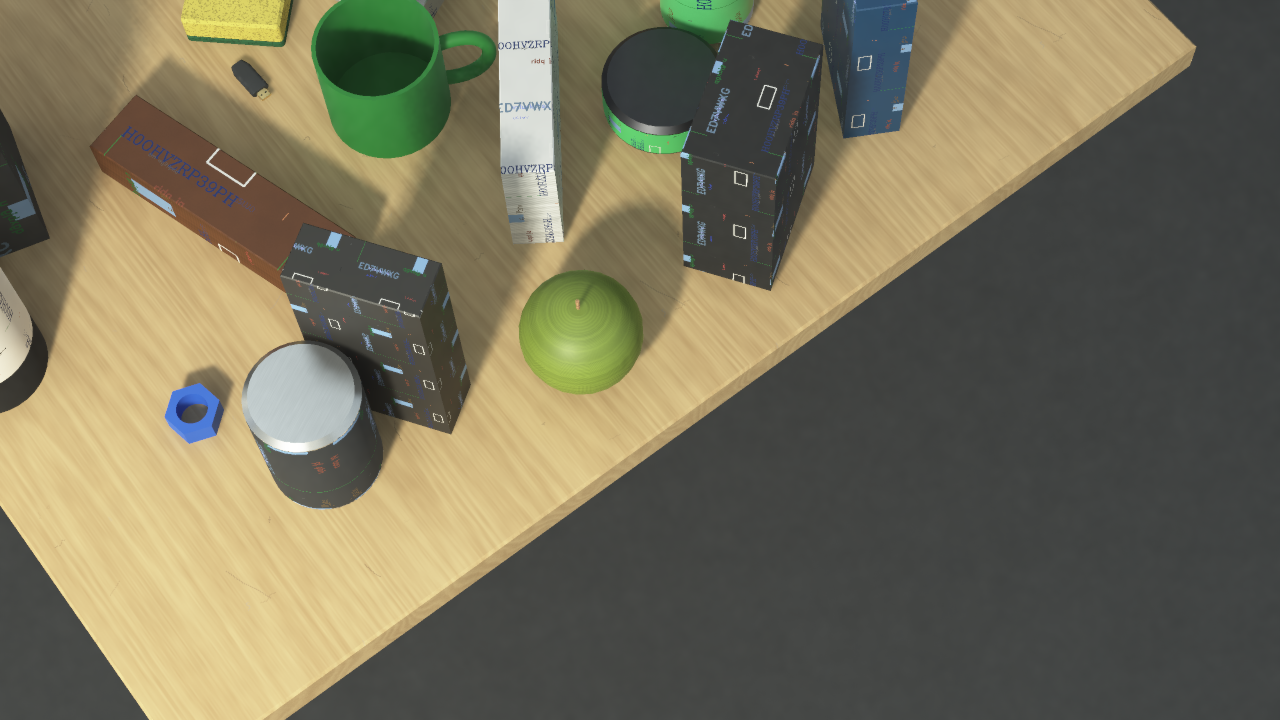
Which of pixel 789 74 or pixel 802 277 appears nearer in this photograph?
pixel 789 74

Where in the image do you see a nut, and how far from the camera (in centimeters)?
(187, 400), 156.2 centimeters

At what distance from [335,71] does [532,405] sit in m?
0.282

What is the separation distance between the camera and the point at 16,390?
1.557 meters

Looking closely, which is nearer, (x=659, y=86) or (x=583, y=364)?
(x=583, y=364)

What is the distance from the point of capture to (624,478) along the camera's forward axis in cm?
220.1

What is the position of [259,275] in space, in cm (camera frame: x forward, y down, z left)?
(160.6, -5.7, 25.7)

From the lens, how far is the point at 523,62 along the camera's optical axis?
1550 millimetres

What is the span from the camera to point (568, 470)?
1544mm

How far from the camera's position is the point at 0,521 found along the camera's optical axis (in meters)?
2.201

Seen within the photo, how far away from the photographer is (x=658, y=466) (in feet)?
7.232

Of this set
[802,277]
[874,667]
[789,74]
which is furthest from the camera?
[874,667]

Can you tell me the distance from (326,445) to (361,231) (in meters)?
0.225

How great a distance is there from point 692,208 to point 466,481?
0.230m

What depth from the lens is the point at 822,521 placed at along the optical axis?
217.8cm

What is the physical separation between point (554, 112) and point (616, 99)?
7.1 cm

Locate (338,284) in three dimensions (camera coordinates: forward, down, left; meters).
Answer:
(1.398, -0.044, 0.177)

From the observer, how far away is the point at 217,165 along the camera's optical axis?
1599mm
